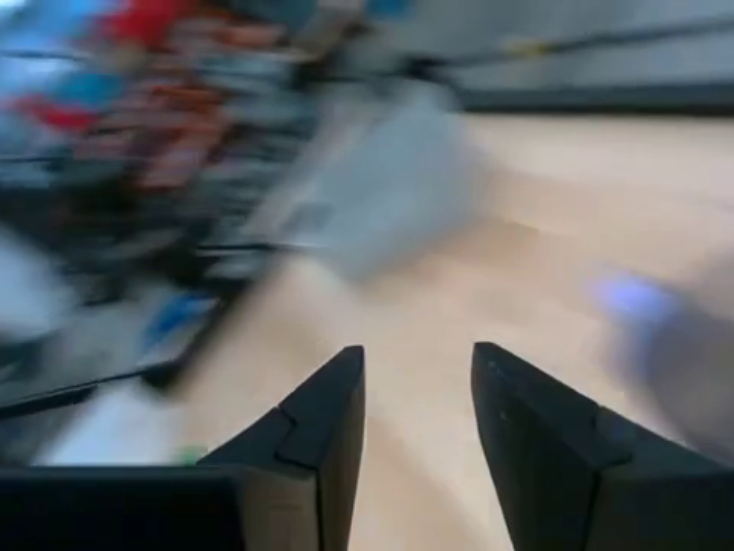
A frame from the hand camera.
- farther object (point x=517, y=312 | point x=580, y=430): point x=517, y=312
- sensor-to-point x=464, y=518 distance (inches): 11.3
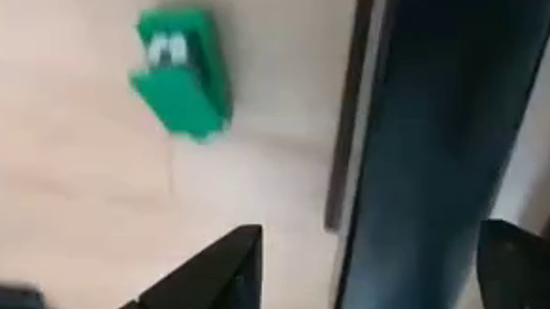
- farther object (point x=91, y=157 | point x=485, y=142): point x=91, y=157
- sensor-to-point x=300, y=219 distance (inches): 8.9
